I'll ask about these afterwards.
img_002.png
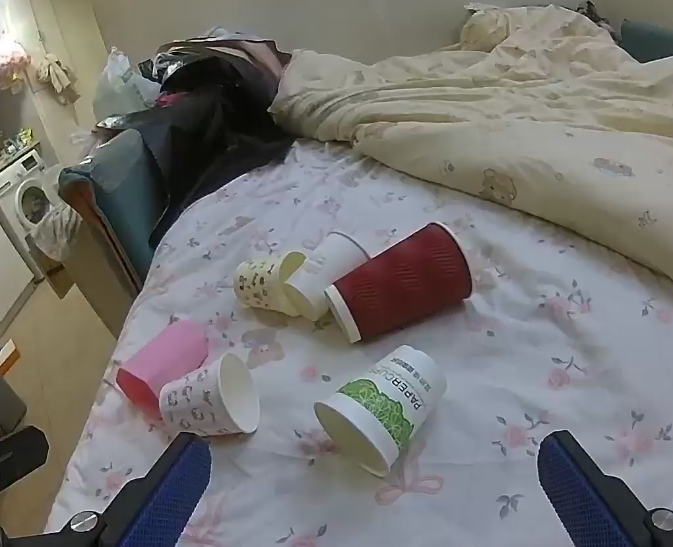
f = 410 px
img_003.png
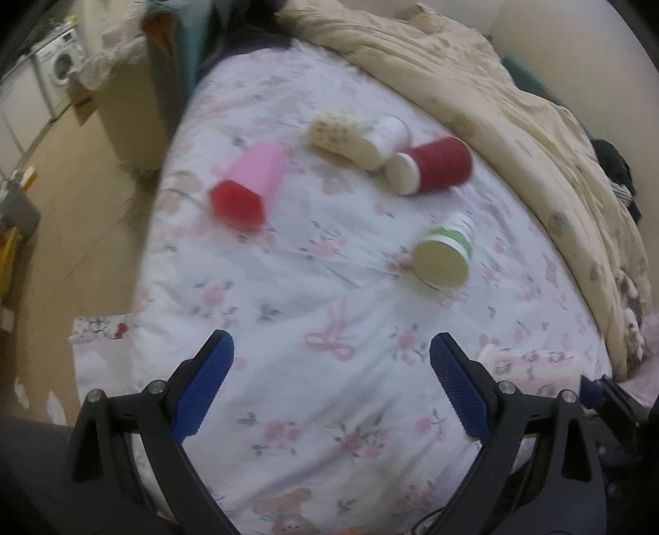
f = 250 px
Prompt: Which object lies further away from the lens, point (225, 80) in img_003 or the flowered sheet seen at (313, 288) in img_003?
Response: Point (225, 80) in img_003

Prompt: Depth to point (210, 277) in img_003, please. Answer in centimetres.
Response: 22.2 cm

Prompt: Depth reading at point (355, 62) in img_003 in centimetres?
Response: 53.0 cm

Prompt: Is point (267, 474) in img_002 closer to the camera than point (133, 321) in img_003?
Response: No

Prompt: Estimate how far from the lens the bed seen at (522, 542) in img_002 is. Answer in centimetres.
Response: 19.6 cm

